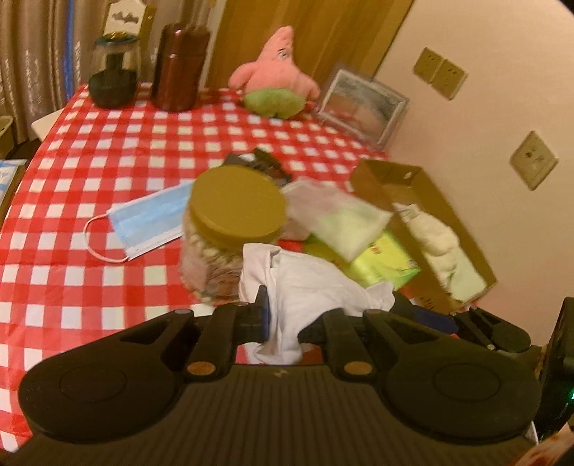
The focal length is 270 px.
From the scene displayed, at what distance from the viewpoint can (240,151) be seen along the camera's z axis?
50.3cm

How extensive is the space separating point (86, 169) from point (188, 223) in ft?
0.927

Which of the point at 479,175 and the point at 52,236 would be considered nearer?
the point at 52,236

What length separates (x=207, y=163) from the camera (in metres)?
0.456

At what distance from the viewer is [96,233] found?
0.988ft

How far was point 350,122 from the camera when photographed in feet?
2.185

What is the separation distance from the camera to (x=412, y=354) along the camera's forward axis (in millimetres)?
61

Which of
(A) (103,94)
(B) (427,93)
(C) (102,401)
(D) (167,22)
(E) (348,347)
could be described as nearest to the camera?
(C) (102,401)

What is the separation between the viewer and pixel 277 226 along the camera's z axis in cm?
23.6

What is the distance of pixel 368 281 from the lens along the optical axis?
293 millimetres

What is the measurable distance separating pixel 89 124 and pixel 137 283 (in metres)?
0.379

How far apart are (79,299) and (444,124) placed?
2.522 feet

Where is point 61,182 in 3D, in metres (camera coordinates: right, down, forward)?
(-0.351, -0.071, 0.320)

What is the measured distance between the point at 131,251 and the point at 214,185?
16.1 cm

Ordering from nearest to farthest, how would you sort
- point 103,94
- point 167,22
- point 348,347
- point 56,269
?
point 348,347
point 56,269
point 103,94
point 167,22

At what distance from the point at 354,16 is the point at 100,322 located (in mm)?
862

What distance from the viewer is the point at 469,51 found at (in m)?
0.404

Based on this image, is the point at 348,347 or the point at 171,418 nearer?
the point at 171,418

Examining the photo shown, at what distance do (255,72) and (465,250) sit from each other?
617 mm

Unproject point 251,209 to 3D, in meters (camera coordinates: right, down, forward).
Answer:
(-0.025, -0.015, 0.238)

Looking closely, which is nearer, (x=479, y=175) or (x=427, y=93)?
(x=479, y=175)

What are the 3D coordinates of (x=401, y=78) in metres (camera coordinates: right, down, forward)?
(0.354, -0.430, 0.629)

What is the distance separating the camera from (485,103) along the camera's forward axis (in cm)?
40.4
